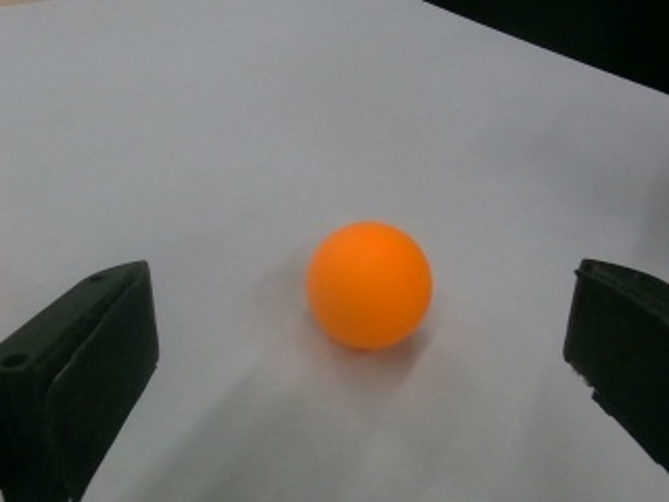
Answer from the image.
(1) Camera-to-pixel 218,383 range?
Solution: Approx. 0.135m.
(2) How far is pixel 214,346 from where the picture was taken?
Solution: Approx. 0.144m.
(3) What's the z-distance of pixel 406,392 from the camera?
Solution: Approx. 0.145m.
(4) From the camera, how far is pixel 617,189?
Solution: Approx. 0.258m.
